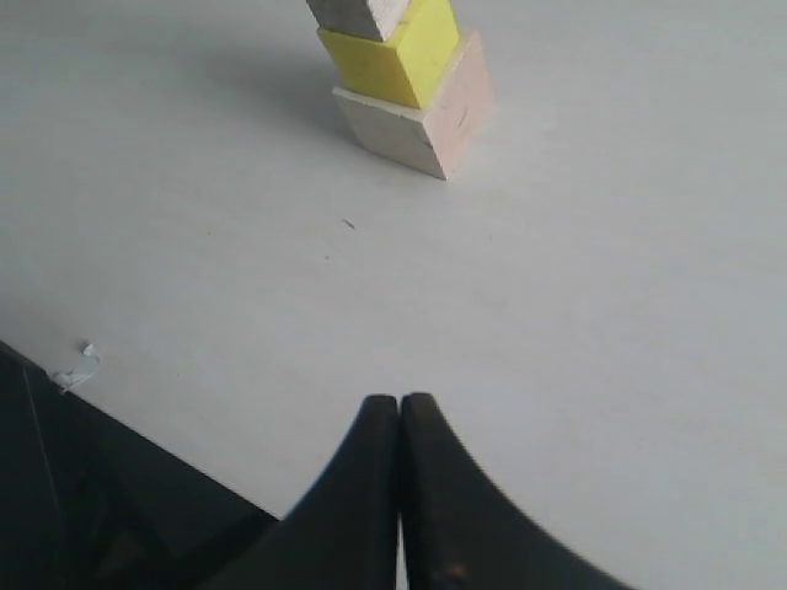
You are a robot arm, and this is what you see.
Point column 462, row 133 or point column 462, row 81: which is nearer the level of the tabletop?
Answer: point column 462, row 133
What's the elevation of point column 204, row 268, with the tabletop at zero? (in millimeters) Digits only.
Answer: 0
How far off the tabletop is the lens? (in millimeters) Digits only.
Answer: 405
